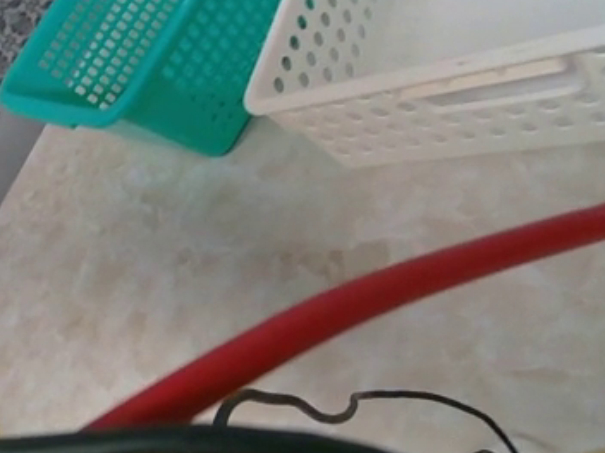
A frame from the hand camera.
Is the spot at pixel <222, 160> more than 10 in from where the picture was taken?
Yes.
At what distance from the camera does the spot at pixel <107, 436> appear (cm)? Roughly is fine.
7 cm.
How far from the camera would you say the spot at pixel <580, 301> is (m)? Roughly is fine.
0.29 m.
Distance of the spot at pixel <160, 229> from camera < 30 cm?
No.
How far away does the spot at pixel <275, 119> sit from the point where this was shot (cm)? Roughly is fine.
36 cm.
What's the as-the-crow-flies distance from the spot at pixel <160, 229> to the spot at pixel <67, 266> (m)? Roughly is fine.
0.12 m.
